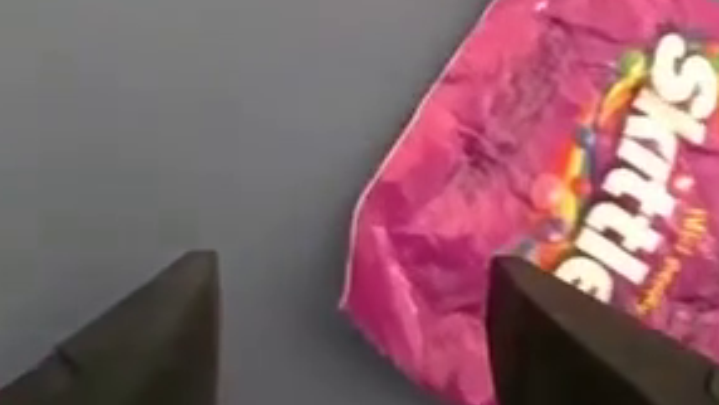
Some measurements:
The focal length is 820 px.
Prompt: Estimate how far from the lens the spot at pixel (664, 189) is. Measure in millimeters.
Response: 142 mm

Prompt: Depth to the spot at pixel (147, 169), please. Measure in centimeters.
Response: 12.1 cm

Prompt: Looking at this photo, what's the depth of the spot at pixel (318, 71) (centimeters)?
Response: 12.9 cm

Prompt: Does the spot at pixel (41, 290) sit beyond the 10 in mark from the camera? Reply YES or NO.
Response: NO

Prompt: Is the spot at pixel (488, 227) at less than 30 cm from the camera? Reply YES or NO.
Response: YES

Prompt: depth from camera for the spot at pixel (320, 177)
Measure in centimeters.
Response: 12.9 cm

